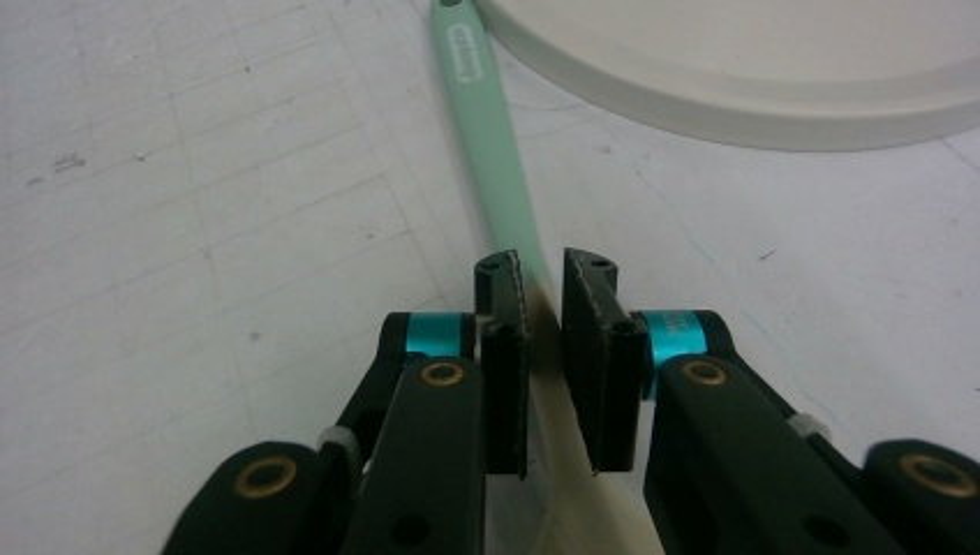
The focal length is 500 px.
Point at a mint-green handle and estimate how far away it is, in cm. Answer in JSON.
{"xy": [470, 77], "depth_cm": 14.3}
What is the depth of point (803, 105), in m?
0.121
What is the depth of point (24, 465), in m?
0.106
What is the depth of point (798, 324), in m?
0.110
